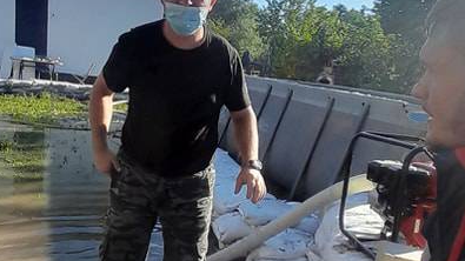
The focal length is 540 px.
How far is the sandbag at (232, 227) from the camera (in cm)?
391.0
